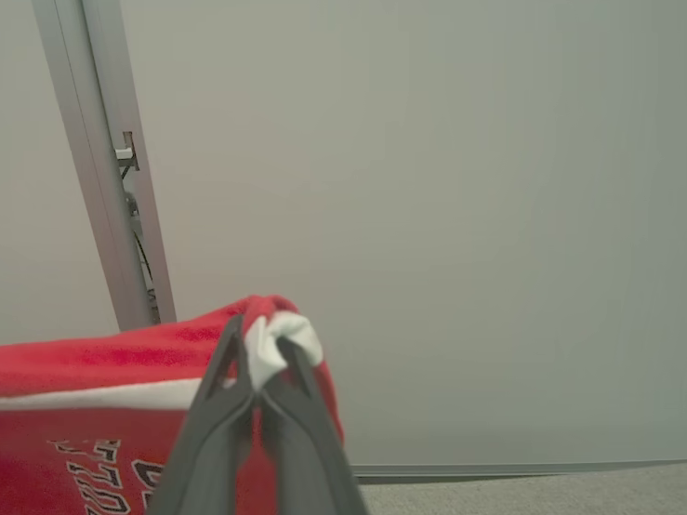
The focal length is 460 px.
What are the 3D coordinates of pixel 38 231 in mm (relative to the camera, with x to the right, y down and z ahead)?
(-306, -28, 416)

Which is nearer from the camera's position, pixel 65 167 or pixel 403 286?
pixel 65 167

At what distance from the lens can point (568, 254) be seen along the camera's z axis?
49.7cm

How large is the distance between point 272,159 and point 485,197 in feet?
0.659

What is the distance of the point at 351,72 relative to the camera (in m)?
0.403

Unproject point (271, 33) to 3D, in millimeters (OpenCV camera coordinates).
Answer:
(-59, -184, 381)

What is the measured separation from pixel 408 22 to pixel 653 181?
270mm

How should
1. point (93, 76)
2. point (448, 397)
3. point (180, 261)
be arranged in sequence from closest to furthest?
point (93, 76) → point (180, 261) → point (448, 397)

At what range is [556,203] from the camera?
47.3 cm

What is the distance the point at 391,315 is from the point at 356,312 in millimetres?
37

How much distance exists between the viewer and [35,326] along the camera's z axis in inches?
17.99

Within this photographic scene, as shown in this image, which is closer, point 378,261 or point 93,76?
point 93,76

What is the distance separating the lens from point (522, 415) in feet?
1.903

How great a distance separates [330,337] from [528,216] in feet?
0.742

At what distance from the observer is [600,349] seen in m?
0.551

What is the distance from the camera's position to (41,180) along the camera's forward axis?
1.307ft

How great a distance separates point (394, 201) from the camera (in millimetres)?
453
